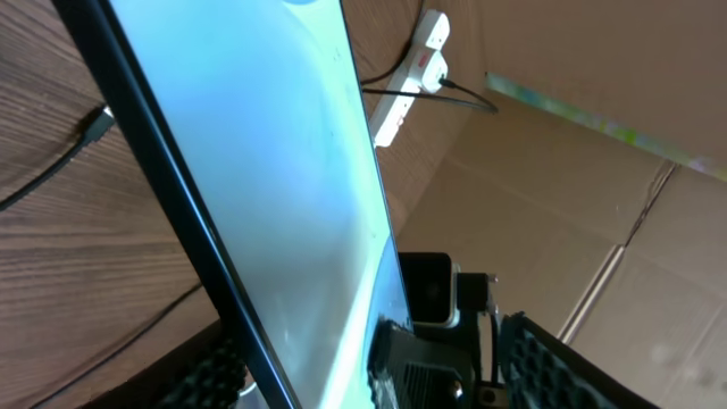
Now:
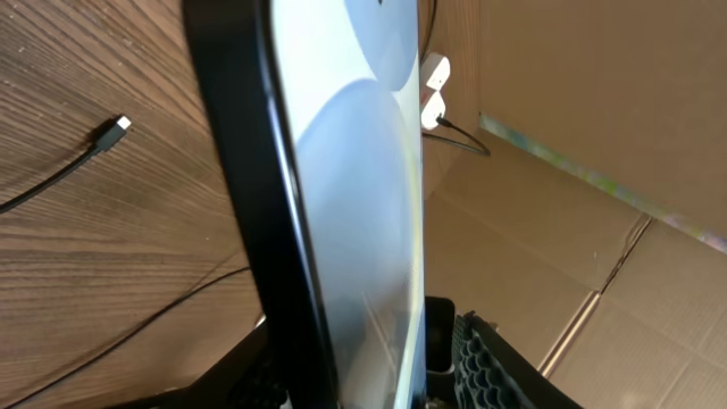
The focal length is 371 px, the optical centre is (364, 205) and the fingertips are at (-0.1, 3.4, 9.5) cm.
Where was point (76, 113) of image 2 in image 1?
[59, 103]
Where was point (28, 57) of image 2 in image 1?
[0, 48]
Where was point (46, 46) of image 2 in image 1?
[14, 34]
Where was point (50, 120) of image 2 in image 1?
[33, 114]
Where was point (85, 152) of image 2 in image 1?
[75, 144]
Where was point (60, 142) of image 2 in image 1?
[48, 136]
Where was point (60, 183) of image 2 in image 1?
[55, 178]
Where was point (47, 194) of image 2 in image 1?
[43, 191]
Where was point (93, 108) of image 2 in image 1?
[76, 97]
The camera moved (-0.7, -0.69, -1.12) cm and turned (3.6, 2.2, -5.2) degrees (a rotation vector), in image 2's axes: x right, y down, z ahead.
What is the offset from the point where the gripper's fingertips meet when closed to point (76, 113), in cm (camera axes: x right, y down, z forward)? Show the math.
Same point in image 1: (59, 103)
Lens distortion: small
Without the rotation = (59, 103) rotated by (-3.6, -2.2, 5.2) degrees = (50, 97)
Parallax in x = 50 − 76 = -26 px
Pixels from centre = 50 − 364 = -314 px
Depth = (focal length × move right − pixels from centre × move ahead) ÷ parallax = (371 × (-0.7) − (-314) × (-1.12)) ÷ (-26) = (-259.7 − 351.68) ÷ (-26) = -611.38 ÷ (-26) = 23.5 cm
Right of the camera ≈ -18.5 cm
Down from the camera ≈ -5.9 cm
Offset = (right, down, depth) − fingertips = (-18.5, -5.9, 23.5) − (-0.1, 3.4, 9.5) = (-18.4, -9.3, 14.0) cm
Would the fingertips close on that exact spot? no
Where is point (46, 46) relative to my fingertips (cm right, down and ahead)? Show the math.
Same point in image 1: (14, 34)
Lens distortion: small
Without the rotation = (14, 34) rotated by (-3.6, -2.2, 5.2) degrees = (13, 24)
Parallax in x = 13 − 46 = -33 px
Pixels from centre = 13 − 364 = -351 px
Depth = (focal length × move right − pixels from centre × move ahead) ÷ parallax = (371 × (-0.7) − (-351) × (-1.12)) ÷ (-33) = (-259.7 − 393.12) ÷ (-33) = -652.82 ÷ (-33) = 19.8 cm
Right of the camera ≈ -17.3 cm
Down from the camera ≈ -8.6 cm
Offset = (right, down, depth) − fingertips = (-17.3, -8.6, 19.8) − (-0.1, 3.4, 9.5) = (-17.2, -12.0, 10.3) cm
Would the fingertips close on that exact spot? no
